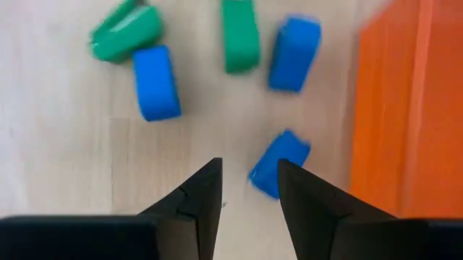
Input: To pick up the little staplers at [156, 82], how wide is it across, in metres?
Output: About 0.019 metres.
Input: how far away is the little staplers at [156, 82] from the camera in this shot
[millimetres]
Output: Roughly 116 millimetres.
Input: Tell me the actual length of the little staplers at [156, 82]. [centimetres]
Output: I'd put the little staplers at [156, 82] at 3.7 centimetres.
